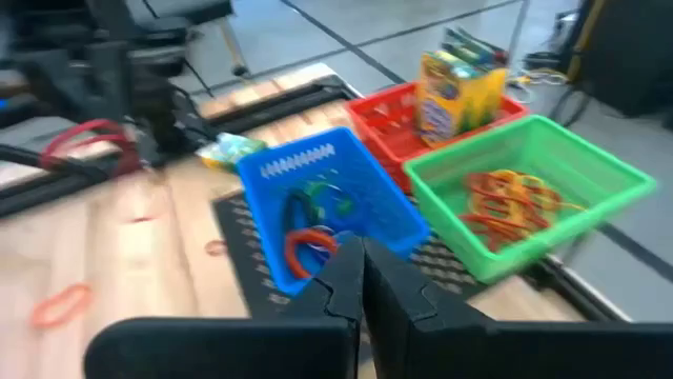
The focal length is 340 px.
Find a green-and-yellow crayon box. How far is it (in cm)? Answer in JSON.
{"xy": [459, 90], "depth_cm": 30.9}
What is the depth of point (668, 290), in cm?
121.7
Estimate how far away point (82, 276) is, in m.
0.478
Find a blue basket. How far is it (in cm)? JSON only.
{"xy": [328, 157], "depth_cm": 34.8}
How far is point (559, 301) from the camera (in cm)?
39.1
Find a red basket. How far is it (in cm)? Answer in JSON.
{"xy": [382, 112], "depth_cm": 39.0}
